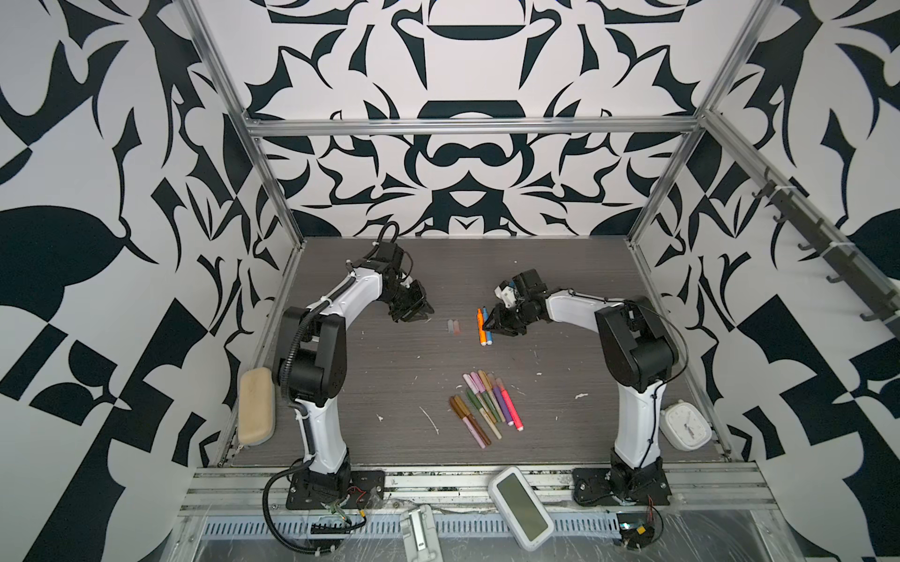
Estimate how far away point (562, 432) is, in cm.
83.7
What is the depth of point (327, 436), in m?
0.603
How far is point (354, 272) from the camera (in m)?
0.668
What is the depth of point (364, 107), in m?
0.925
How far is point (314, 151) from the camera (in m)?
1.025
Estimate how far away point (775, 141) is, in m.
0.739
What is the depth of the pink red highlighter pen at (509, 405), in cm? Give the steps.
Edges: (496, 379), (522, 431)
Real span ≈ 13.4 cm
Span in pixels = √((522 - 496)² + (431 - 379)²) = 58 px
Focal length ≈ 360 px
Distance = focal length · real span / span in pixels = 360 · 13.4 / 58 = 83.2 cm
